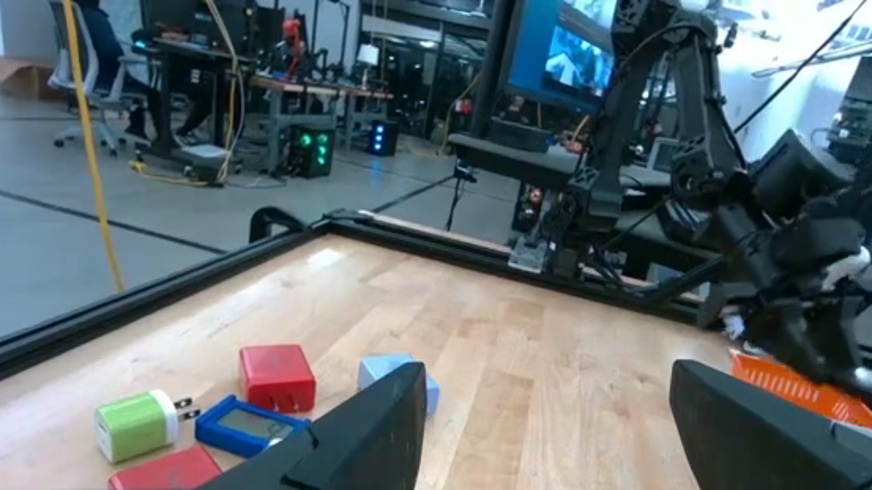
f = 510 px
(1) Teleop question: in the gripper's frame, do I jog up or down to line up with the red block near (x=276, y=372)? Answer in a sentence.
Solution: Shift down.
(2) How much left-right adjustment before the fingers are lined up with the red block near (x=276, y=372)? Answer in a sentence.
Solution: I'd say 6.8 inches left.
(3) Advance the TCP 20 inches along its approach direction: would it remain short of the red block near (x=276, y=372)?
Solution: no
